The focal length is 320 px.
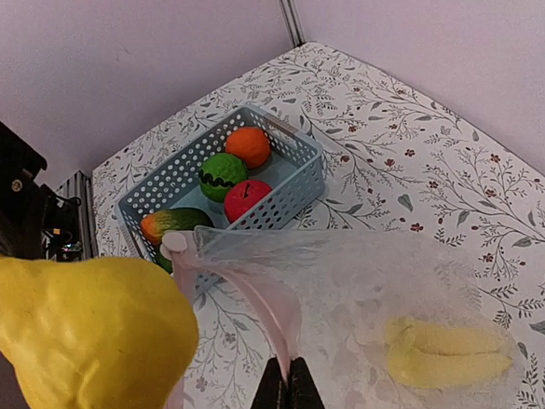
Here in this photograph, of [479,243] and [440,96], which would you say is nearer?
[479,243]

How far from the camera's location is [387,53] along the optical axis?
58.6cm

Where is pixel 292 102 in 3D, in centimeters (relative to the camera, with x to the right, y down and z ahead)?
(4.3, -21.7, 64.9)

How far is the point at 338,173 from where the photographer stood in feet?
1.623

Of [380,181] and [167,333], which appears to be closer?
[167,333]

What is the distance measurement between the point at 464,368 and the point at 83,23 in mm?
909

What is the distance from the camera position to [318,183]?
0.453 m

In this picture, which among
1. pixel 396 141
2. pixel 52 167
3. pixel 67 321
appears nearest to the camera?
pixel 67 321

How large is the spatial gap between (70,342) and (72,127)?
0.813 m

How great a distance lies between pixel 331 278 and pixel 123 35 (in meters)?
0.700

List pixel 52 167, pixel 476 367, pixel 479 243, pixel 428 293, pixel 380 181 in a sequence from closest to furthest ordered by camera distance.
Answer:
pixel 476 367 → pixel 428 293 → pixel 479 243 → pixel 380 181 → pixel 52 167

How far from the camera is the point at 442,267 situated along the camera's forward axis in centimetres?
34.7

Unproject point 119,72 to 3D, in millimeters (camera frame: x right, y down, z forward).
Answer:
(-380, -327, 679)

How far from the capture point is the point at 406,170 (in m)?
0.458

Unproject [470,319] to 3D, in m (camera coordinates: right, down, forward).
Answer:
(0.221, 0.129, 0.293)

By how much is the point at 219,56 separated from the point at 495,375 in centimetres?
88.5

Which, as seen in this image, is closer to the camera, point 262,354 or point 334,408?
point 334,408

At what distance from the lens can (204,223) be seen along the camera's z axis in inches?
18.47

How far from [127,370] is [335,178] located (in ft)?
1.478

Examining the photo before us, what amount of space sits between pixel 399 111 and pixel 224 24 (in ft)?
1.675

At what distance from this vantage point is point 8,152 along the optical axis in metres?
0.137

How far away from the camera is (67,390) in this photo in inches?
2.49

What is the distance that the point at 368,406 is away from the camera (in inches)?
10.83
